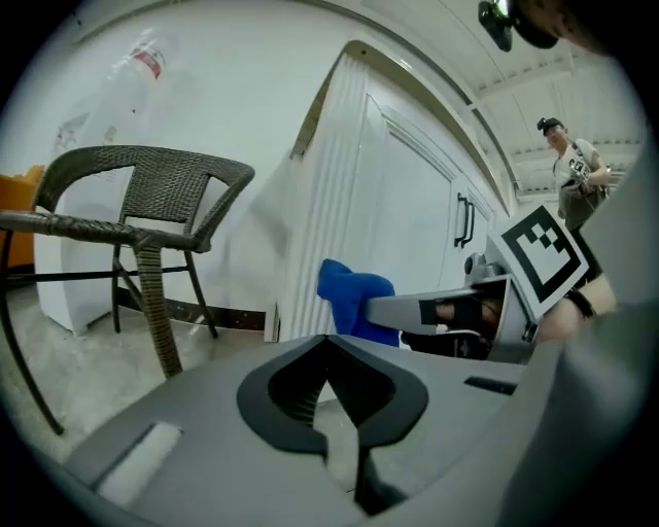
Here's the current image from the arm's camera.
depth to the surface at (x=214, y=252) (cm) ... 53.4
depth to the cloth at (x=351, y=292) (cm) ... 14.6
depth to the surface at (x=269, y=194) (cm) ... 57.9
depth to the surface at (x=214, y=185) (cm) ... 49.5
depth to the surface at (x=262, y=331) (cm) ... 62.7
depth to the surface at (x=288, y=312) (cm) ... 17.0
camera depth of the surface at (x=437, y=294) (cm) ... 10.3
the cloth at (x=351, y=292) / the surface at (x=269, y=194) distance (cm) ... 58.8
